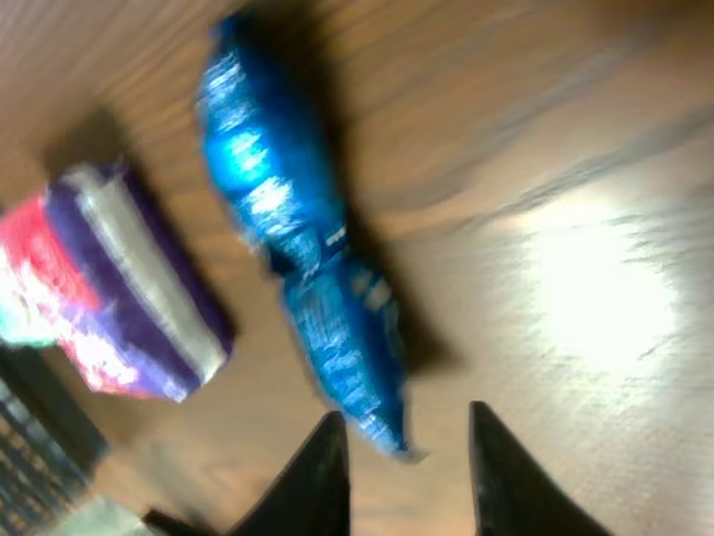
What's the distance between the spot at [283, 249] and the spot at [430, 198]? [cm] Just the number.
5.8

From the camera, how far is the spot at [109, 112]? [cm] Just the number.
26.5

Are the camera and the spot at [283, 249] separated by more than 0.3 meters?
no

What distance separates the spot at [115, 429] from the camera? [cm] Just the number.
65.3

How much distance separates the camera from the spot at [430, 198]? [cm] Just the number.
17.5

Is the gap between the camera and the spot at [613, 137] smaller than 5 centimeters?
no

